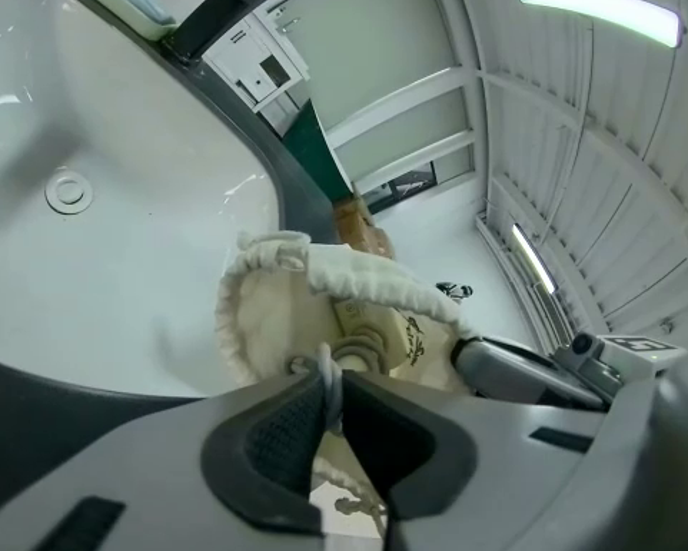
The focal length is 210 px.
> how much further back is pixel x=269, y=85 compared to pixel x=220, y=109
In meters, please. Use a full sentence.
Depth-wise, pixel x=269, y=85 exceeds pixel x=220, y=109 by 1.24 m.
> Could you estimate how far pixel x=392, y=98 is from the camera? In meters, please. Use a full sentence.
The distance from the camera to pixel x=392, y=98 is 2.10 m.
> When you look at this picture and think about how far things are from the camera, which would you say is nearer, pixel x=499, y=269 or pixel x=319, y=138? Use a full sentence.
Between pixel x=499, y=269 and pixel x=319, y=138, the one closer to the camera is pixel x=319, y=138.
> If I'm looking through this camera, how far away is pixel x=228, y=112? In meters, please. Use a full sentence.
Pixel x=228, y=112 has a depth from the camera of 0.21 m.
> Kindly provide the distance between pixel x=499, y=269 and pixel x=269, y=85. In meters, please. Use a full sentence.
Pixel x=269, y=85 lies at a distance from pixel x=499, y=269 of about 4.61 m.
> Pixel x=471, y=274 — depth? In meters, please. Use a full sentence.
From the look of it, pixel x=471, y=274 is 4.04 m from the camera.
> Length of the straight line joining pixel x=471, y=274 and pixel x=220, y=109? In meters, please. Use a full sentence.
Measured point to point, pixel x=471, y=274 and pixel x=220, y=109 are 4.70 m apart.
